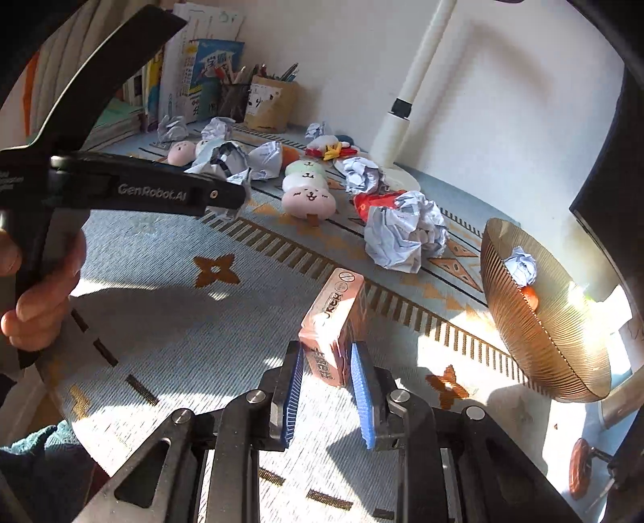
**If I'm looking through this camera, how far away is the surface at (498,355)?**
Roughly 199 mm from the viewpoint.

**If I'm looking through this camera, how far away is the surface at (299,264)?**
Roughly 205 mm from the viewpoint.

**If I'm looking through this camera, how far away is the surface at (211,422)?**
Roughly 67 mm from the viewpoint.

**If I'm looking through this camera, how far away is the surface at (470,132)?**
Roughly 348 mm from the viewpoint.

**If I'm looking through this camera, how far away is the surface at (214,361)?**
Roughly 134 mm from the viewpoint.

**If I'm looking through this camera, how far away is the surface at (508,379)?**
Roughly 181 mm from the viewpoint.

